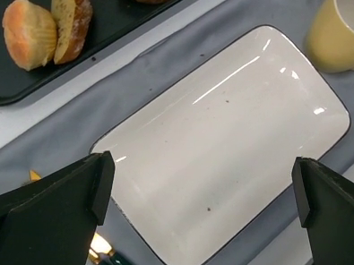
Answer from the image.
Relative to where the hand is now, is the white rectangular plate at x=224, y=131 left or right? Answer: Looks like right.
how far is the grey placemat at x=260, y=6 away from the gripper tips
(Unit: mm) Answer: 323 millimetres away.
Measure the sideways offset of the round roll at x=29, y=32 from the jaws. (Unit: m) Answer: 0.166 metres to the left, approximately.
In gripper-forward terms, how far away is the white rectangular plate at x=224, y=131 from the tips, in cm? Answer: Approx. 15.2 centimetres.
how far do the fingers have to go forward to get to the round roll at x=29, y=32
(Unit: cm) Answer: It's 18.6 centimetres.
